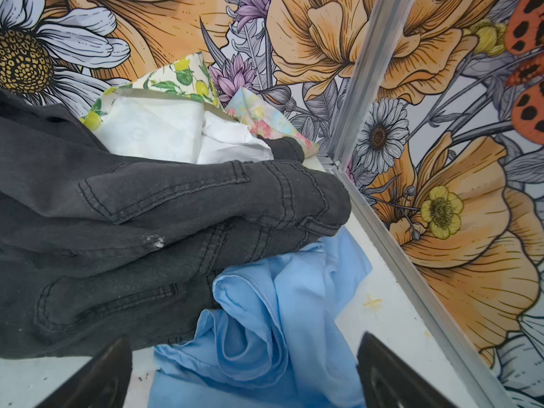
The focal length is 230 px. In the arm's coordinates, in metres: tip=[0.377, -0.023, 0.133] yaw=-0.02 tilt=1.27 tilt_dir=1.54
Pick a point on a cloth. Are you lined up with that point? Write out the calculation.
Cloth: pixel (267, 352)
Going straight down, the gripper lands at: (236, 392)
Gap right in the image ≈ 0.023 m
Gap up in the image ≈ 0.021 m
Image right, in the arm's axes = (cos(yaw), sin(yaw)) = (cos(-0.02), sin(-0.02)) = (1.000, -0.020)
Image up, in the arm's axes = (-sin(yaw), cos(yaw)) = (0.020, 1.000)
Move = gap right * image right + gap up * image up = 0.023 * (1.000, -0.020) + 0.021 * (0.020, 1.000) = (0.023, 0.021) m
New position = tip + move = (0.377, -0.023) + (0.023, 0.021) = (0.400, -0.002) m
Distance to move = sqrt(0.023^2 + 0.021^2) = 0.031 m
Lined up (within 0.02 m)? 0.031 >= 0.02, so no
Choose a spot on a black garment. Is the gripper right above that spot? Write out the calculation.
Black garment: pixel (86, 244)
Going straight down, the gripper lands at: (236, 392)
Gap right in the image ≈ -0.102 m
Gap up in the image ≈ 0.064 m
Image right, in the arm's axes = (cos(yaw), sin(yaw)) = (cos(-0.02), sin(-0.02)) = (1.000, -0.020)
Image up, in the arm's axes = (-sin(yaw), cos(yaw)) = (0.020, 1.000)
Move = gap right * image right + gap up * image up = -0.102 * (1.000, -0.020) + 0.064 * (0.020, 1.000) = (-0.101, 0.066) m
New position = tip + move = (0.377, -0.023) + (-0.101, 0.066) = (0.276, 0.043) m
Distance to move = sqrt((-0.101)^2 + 0.066^2) = 0.121 m
Lined up (within 0.02 m)? 0.121 >= 0.02, so no
